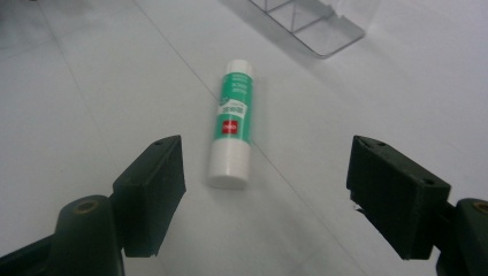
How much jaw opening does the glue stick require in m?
It's about 0.021 m across.
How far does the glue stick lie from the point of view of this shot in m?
Somewhere near 0.155 m.
